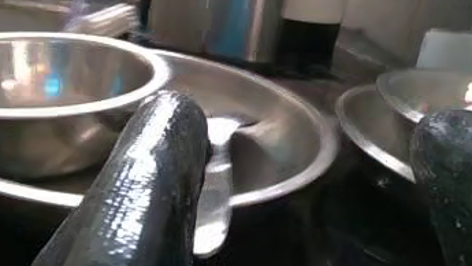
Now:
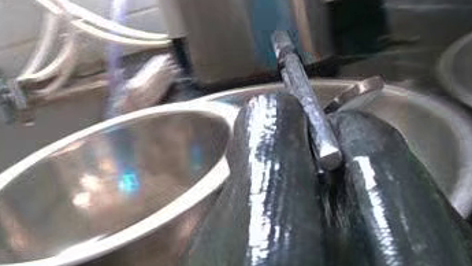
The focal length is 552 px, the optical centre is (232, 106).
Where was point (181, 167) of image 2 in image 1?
[100, 90]
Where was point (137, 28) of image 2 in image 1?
out of view
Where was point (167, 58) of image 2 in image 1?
[130, 9]
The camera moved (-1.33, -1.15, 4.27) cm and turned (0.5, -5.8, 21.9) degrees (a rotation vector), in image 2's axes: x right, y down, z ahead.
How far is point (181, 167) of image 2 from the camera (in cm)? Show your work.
Match in image 1: (100, 90)
Lens distortion: small
Without the rotation = (100, 90) rotated by (-0.5, 5.8, -21.9) degrees = (161, 134)
Shift in y = 134 − 167 = -33 px
Pixels from centre = 134 − 106 = 28 px
Depth = (focal length × move down − pixels from centre × move ahead) ÷ shift = (552 × (-1.15) − 28 × 4.27) ÷ (-33) = (-634.8 − 119.56) ÷ (-33) = -754.36 ÷ (-33) = 22.9 cm
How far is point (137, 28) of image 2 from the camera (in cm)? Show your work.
Match in image 1: out of view, so can't triangulate
Depth ≈ 58.0 cm
